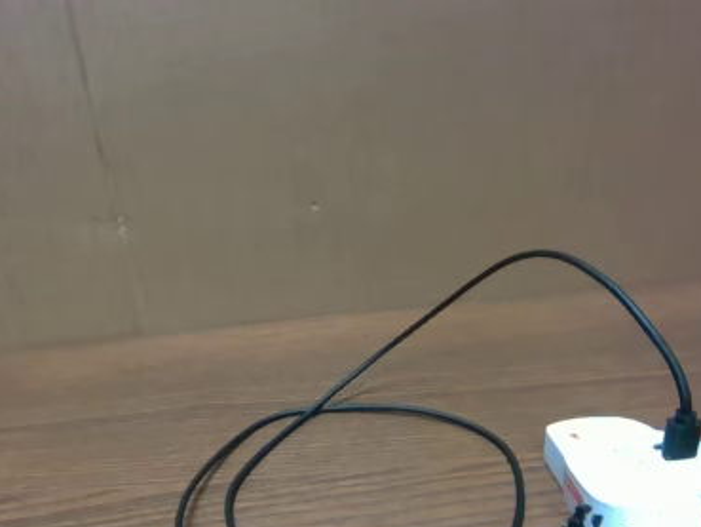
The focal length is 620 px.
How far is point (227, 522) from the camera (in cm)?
36.9
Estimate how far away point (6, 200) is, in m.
0.603
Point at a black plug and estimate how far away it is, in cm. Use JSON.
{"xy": [681, 438], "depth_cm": 28.1}
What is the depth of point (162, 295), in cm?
63.3
